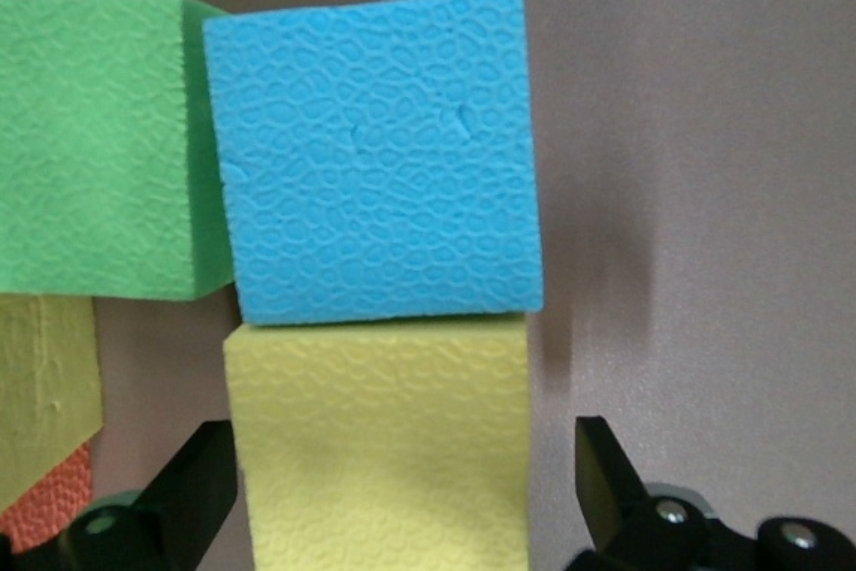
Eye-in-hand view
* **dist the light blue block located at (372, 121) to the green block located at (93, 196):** 6 centimeters.
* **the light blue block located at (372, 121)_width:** 6 centimeters.
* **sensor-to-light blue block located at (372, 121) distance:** 10 centimeters.
